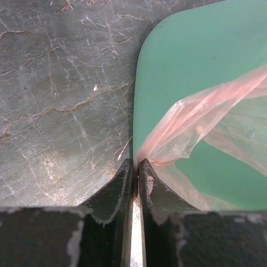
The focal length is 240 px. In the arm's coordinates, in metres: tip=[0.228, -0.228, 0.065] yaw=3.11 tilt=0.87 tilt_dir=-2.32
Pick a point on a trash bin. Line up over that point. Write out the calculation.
Trash bin: at (188, 50)
Where the gripper would land: (92, 142)
Offset right in the image ≈ 0.048 m
Offset up in the image ≈ 0.070 m
Image right, in the arm's axes = (cos(yaw), sin(yaw)) = (cos(3.11), sin(3.11)) = (-1.000, 0.032)
Image up, in the arm's axes = (-sin(yaw), cos(yaw)) = (-0.032, -1.000)
Move = offset right × image right + offset up × image up = 0.048 × (-1.000, 0.032) + 0.070 × (-0.032, -1.000) = (-0.050, -0.068) m
Target = tip + move = (0.228, -0.228) + (-0.050, -0.068) = (0.178, -0.296) m
Distance to move = √((-0.050)² + (-0.068)²) = 0.084 m
Lined up already (within 0.02 m)? 0.084 ≥ 0.02, so no
